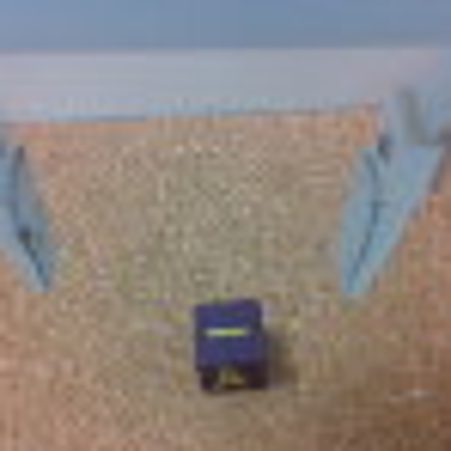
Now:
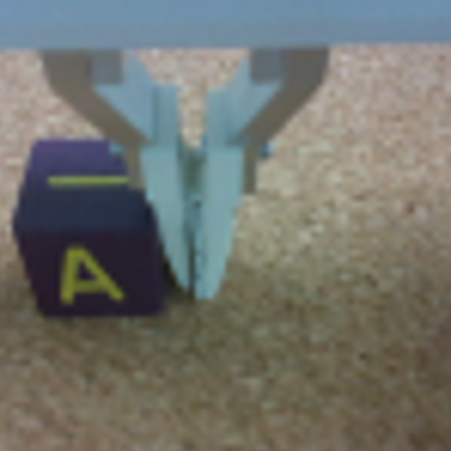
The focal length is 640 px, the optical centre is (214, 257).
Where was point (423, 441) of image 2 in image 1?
[359, 441]
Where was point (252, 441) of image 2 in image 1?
[274, 450]
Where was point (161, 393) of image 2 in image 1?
[227, 429]
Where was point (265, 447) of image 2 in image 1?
out of view
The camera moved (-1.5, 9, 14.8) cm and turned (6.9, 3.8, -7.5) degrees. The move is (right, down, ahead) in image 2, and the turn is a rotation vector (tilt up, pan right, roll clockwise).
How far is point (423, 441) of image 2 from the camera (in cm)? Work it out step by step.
In image 1: (359, 441)
Lens distortion: small
Without the rotation = (359, 441) rotated by (-6.9, -3.8, 7.5) degrees = (289, 540)
Parallax in x = 289 − 423 = -134 px
Pixels from centre = 289 − 214 = 75 px
Depth = (focal length × move right − pixels from centre × move ahead) ÷ parallax = (640 × (-1.5) − 75 × 14.8) ÷ (-134) = (-960 − 1110) ÷ (-134) = -2070 ÷ (-134) = 15.4 cm
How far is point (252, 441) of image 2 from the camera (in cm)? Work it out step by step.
In image 1: (274, 450)
Lens distortion: small
Without the rotation = (274, 450) rotated by (-6.9, -3.8, 7.5) degrees = (201, 541)
Parallax in y = 541 − 441 = 100 px
Pixels from centre = 541 − 257 = 284 px
Depth = (focal length × move down − pixels from centre × move ahead) ÷ parallax = (640 × 9 − 284 × 14.8) ÷ 100 = (5760 − 4203.2) ÷ 100 = 1556.8 ÷ 100 = 15.6 cm
